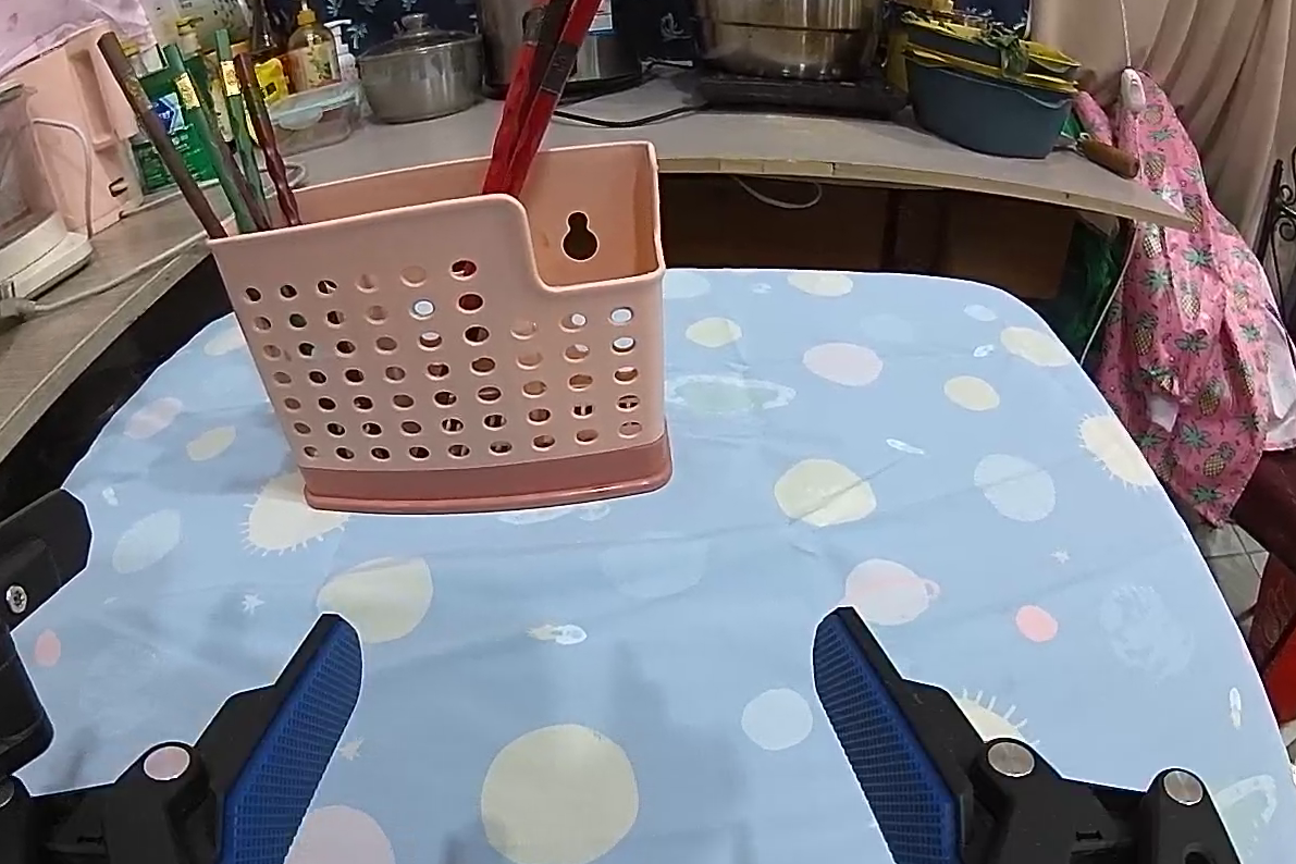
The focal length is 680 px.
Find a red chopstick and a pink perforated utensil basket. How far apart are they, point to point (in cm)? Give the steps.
Red chopstick: at (543, 96), depth ≈ 20.5 cm
Pink perforated utensil basket: at (453, 347), depth ≈ 26.2 cm
Offset in the image plane ≈ 8.7 cm
Depth offset = 26.2 - 20.5 = 5.7 cm
Distance = √(offset in the image plane² + depth offset²) = √(8.7² + 5.7²) = 10.4 cm
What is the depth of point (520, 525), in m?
0.30
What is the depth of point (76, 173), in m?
0.54
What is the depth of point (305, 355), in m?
0.27
